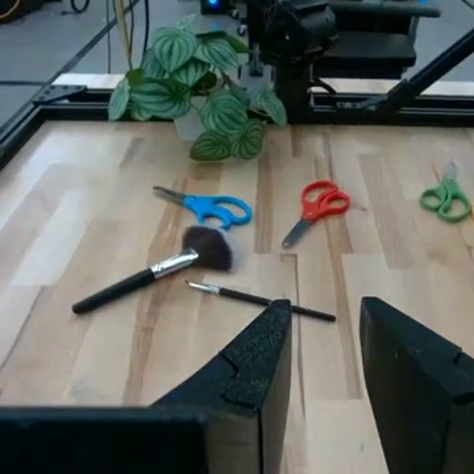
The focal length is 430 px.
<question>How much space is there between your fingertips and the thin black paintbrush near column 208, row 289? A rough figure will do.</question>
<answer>29 cm.</answer>
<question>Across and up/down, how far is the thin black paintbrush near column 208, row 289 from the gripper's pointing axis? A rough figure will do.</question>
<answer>Left: 8 cm and down: 12 cm.</answer>
